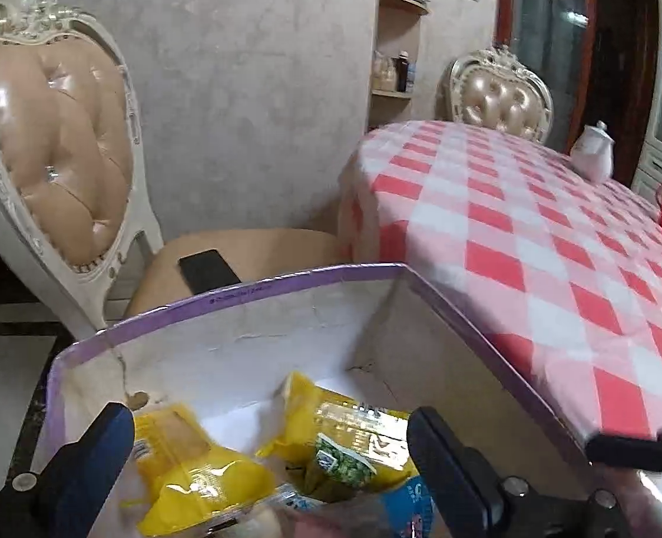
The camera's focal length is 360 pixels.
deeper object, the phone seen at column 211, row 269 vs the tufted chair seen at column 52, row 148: the phone
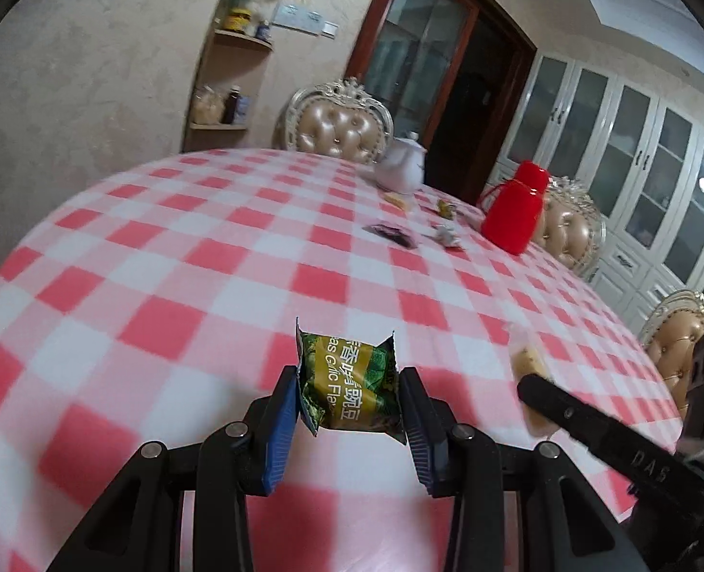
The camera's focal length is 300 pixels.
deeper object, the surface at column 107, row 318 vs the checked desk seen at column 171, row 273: the checked desk seen at column 171, row 273
